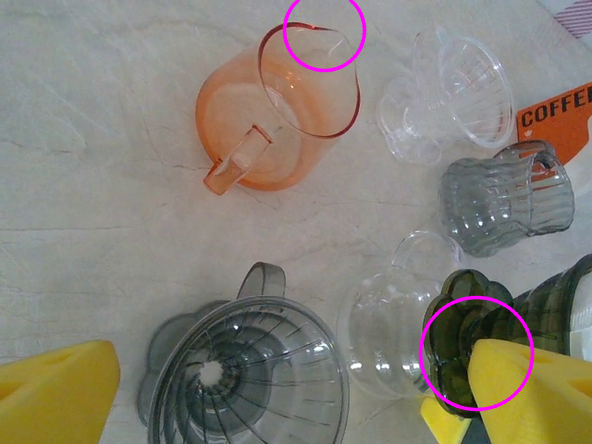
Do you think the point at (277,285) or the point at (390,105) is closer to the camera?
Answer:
the point at (277,285)
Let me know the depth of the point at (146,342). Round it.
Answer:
23 centimetres
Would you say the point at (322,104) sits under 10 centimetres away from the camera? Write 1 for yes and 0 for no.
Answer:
0
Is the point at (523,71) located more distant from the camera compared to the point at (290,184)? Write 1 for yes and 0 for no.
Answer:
1
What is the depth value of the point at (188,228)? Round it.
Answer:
25 centimetres
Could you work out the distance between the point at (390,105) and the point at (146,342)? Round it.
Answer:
32 centimetres
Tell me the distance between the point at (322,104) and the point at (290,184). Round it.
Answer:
7 centimetres
